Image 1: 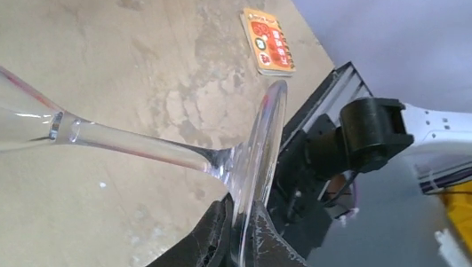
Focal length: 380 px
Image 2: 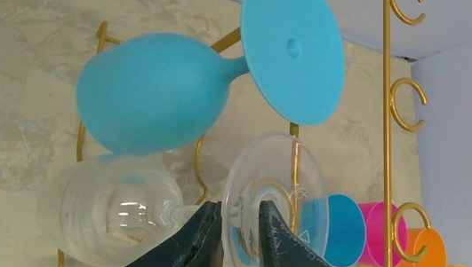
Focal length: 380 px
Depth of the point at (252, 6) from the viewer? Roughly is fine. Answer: ~16 centimetres
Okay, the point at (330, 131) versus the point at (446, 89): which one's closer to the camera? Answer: the point at (330, 131)
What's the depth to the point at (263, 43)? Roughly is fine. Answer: ~16 centimetres
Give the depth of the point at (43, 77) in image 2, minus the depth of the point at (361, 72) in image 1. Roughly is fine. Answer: -32 centimetres
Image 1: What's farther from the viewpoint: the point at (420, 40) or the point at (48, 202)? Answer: the point at (420, 40)
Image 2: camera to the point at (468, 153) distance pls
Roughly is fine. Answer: ~75 centimetres
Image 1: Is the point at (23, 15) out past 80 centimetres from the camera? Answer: no
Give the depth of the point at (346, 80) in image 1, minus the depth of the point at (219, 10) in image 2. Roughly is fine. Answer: 15 centimetres
